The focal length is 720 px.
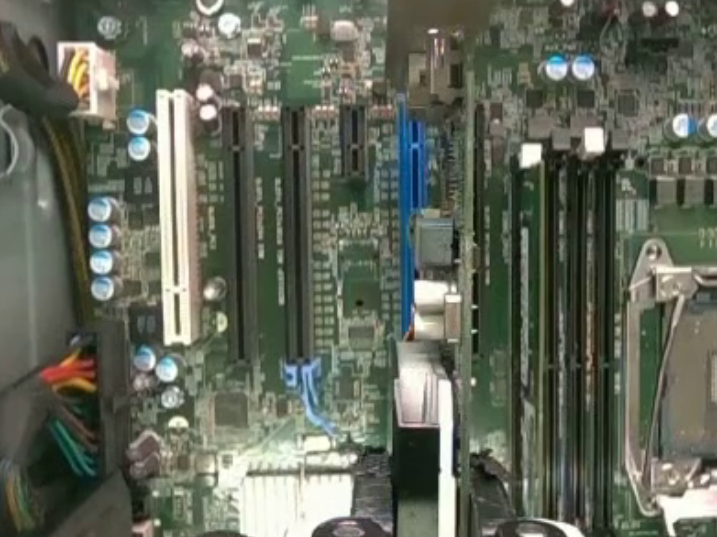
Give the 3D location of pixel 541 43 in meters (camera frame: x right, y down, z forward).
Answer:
(0.065, -0.080, 0.252)

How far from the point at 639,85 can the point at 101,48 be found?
0.626 ft

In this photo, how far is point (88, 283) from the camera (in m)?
0.257

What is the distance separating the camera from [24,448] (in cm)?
20.0

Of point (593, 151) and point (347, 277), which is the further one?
point (347, 277)

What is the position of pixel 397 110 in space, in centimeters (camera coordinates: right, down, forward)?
(1.4, -5.6, 25.4)

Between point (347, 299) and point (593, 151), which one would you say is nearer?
point (593, 151)

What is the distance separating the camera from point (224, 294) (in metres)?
0.258

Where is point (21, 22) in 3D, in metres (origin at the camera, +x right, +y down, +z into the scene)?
(-0.104, -0.076, 0.226)

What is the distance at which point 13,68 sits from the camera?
0.639 ft

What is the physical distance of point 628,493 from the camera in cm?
26.4

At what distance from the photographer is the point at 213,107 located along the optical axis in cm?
24.7

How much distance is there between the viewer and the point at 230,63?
0.255 meters

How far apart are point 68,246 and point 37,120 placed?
0.048 m

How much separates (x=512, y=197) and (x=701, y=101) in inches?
3.03

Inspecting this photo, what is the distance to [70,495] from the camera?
22.1 centimetres

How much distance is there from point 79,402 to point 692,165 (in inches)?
8.90

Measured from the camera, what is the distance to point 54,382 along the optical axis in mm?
220

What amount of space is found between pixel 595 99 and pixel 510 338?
91mm

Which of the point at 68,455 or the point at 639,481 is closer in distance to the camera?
the point at 68,455

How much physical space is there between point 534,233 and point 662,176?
0.050 m
